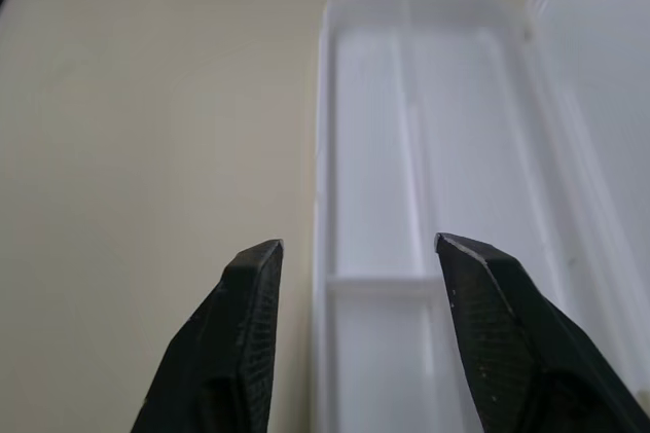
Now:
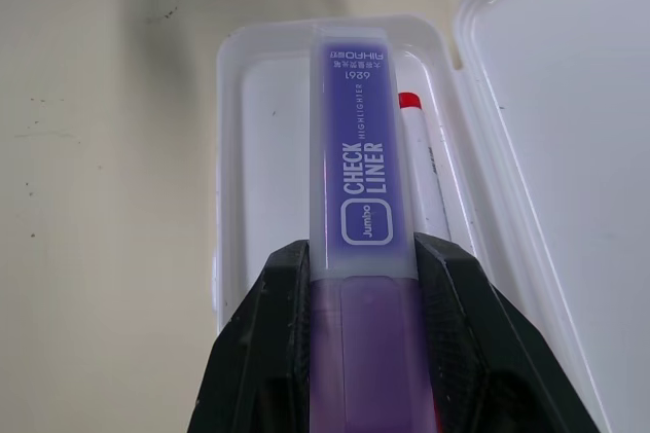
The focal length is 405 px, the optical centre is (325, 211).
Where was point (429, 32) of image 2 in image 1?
[504, 8]
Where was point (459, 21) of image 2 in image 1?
[531, 2]
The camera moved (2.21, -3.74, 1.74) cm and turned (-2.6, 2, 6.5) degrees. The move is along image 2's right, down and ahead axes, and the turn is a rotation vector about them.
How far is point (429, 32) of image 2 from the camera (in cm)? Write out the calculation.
Same point in image 1: (504, 8)
Lens distortion: small
Corrected for the turn = (504, 8) rotated by (2.6, -2, -6.5) degrees = (466, -31)
Disparity in y = -31 - 32 = -63 px
Pixels from centre = -31 - 211 = -242 px
Depth = (focal length × move down - pixels from centre × move ahead) / disparity = (405 × (-3.74) - (-242) × 1.74) / (-63) = (-1514.7 - (-421.08)) / (-63) = -1093.62 / (-63) = 17.4 cm
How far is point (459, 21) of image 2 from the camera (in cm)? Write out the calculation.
Same point in image 1: (531, 2)
Lens distortion: small
Corrected for the turn = (531, 2) rotated by (2.6, -2, -6.5) degrees = (493, -40)
Disparity in y = -40 - 21 = -61 px
Pixels from centre = -40 - 211 = -251 px
Depth = (focal length × move down - pixels from centre × move ahead) / disparity = (405 × (-3.74) - (-251) × 1.74) / (-61) = (-1514.7 - (-436.74)) / (-61) = -1077.96 / (-61) = 17.7 cm
